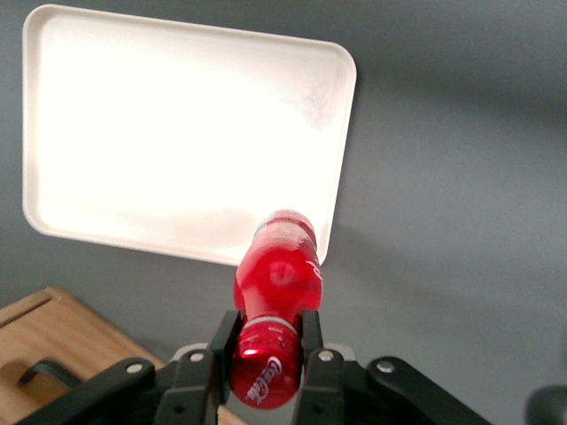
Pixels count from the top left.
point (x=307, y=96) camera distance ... 39.0 centimeters.
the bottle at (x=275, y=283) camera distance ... 16.1 centimeters.
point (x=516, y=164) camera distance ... 39.3 centimeters.
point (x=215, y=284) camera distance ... 43.8 centimeters.
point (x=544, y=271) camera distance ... 41.4 centimeters.
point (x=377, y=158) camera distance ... 40.0 centimeters.
